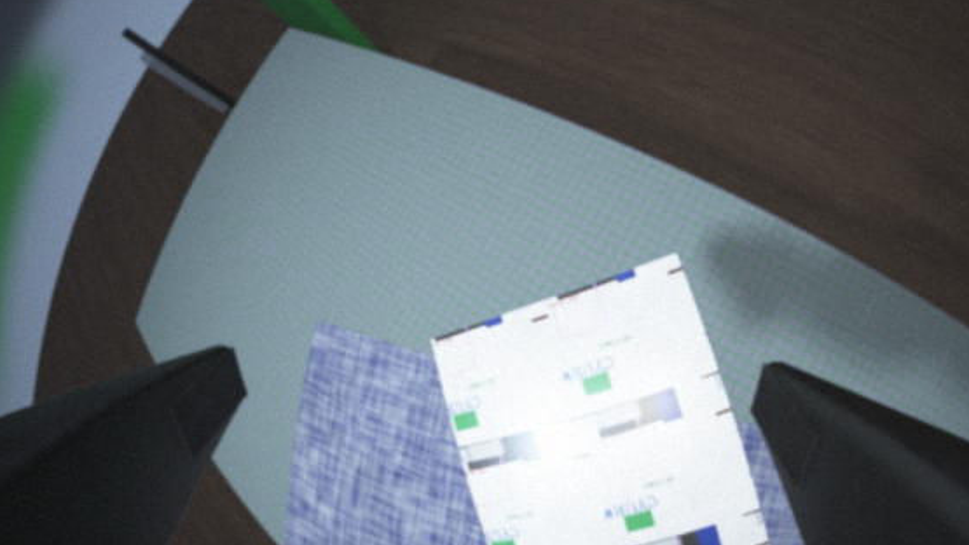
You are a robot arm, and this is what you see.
1. distance gripper fingertips→the sheet of paper seen at [608, 469]?
About 27.0 centimetres.
2. how do i move the hand so it points straight at the point at [772, 479], left/right and up/down
17.4 centimetres right, 19.1 centimetres down.
3. The point at [512, 315]: how far in front of the fingers, along the direction the hand points?
About 25.7 centimetres.
4. Tell me how much farther the gripper must advance to line up with the point at [772, 479].
About 14.0 centimetres.
